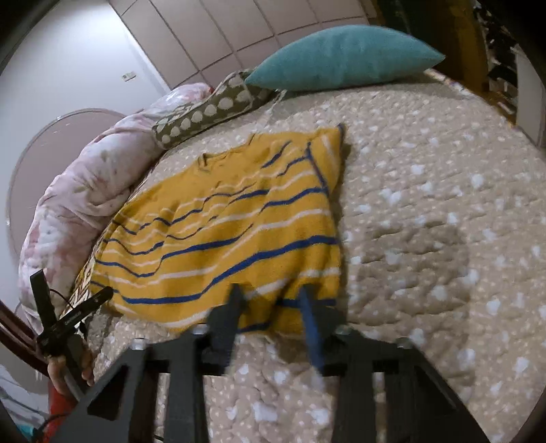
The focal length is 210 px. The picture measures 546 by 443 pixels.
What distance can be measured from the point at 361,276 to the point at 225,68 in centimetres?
225.5

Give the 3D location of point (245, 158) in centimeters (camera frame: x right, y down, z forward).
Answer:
(-3.3, -10.3, 27.3)

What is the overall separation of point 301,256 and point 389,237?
0.07m

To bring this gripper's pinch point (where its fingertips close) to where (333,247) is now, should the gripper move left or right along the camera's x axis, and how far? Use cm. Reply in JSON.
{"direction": "right", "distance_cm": 4.4}

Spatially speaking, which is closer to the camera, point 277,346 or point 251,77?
point 277,346

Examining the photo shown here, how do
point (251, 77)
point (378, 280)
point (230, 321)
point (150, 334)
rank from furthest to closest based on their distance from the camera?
point (251, 77), point (150, 334), point (378, 280), point (230, 321)

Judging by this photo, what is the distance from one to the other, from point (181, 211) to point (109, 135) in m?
0.59

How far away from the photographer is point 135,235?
0.30m

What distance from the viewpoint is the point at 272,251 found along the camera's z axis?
150 mm

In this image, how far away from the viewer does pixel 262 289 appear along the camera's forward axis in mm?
135

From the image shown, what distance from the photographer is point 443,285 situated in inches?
4.06

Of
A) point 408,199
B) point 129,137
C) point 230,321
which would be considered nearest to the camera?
point 230,321

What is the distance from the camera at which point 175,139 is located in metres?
0.58

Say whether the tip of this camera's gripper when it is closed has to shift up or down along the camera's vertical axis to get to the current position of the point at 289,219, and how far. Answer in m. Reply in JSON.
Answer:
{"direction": "up", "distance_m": 0.048}

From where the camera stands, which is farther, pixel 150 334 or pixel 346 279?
pixel 150 334

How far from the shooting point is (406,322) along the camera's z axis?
0.10 m

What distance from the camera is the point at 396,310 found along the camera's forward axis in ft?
0.37

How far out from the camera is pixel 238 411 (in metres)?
0.11

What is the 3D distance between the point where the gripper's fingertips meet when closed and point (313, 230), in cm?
5.3

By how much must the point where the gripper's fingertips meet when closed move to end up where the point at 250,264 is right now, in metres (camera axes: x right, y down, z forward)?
(-0.015, -0.014, 0.021)

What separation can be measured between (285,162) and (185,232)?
13.7cm

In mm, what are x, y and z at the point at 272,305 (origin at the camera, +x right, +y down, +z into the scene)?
(2, 47, 132)

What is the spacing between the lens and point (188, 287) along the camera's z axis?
0.562 ft

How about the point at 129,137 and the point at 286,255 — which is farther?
the point at 129,137

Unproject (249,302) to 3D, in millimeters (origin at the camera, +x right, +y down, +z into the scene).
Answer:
(-13, 45, 132)

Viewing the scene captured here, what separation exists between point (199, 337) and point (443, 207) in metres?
0.19

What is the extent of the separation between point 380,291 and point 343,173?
13.3cm
